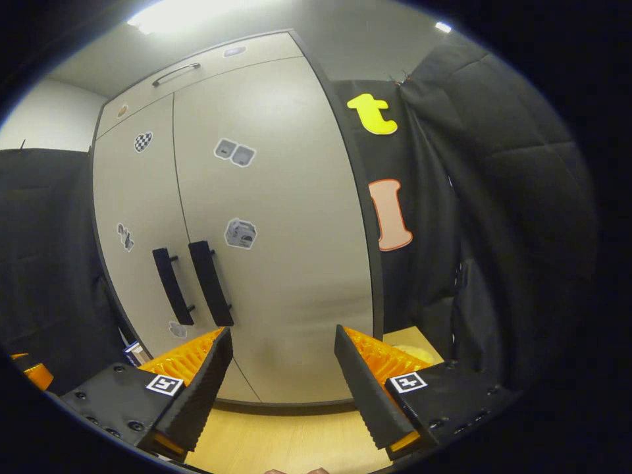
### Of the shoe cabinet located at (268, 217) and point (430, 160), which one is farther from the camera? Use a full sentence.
Looking at point (430, 160) and the shoe cabinet located at (268, 217), the one further back is point (430, 160).

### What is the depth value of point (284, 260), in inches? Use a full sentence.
From where the picture was taken, point (284, 260) is about 11 inches away.

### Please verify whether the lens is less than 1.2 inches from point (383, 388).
No.

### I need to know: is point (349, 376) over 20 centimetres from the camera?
No.

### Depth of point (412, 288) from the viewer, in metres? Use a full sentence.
The range from the camera to point (412, 288) is 0.91 metres.

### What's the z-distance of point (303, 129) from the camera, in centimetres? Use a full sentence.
Point (303, 129) has a depth from the camera of 25 centimetres.

